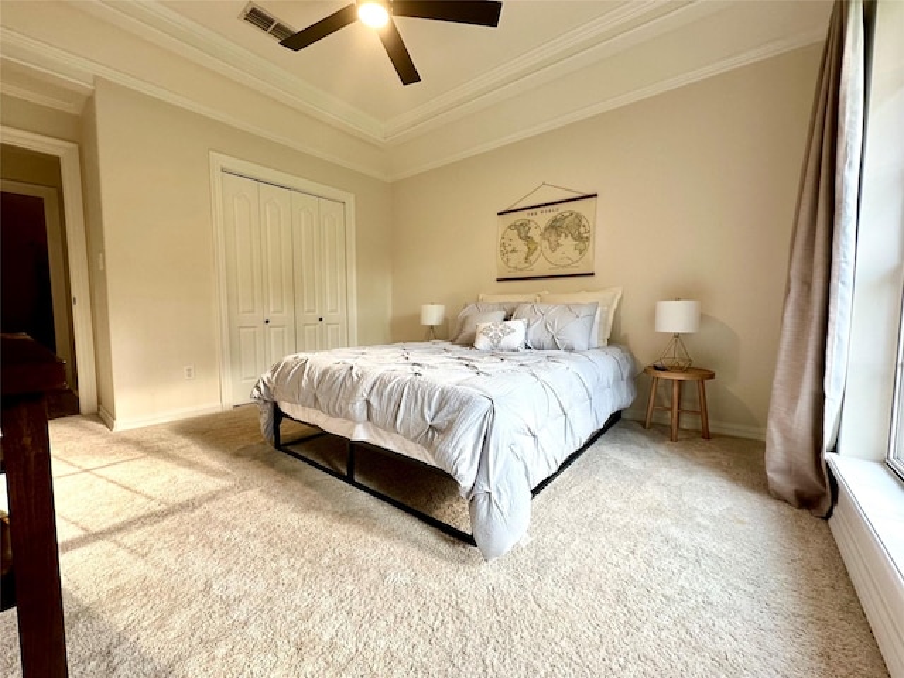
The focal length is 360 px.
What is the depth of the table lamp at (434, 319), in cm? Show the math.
Edge pixels: (432, 303), (432, 340)
Actual size ≈ 41.5 cm
Apparent size = 340 - 303 = 37 px
Distance from the camera = focal length × actual size / apparent size = 360 × 41.5 / 37 = 403.8 cm
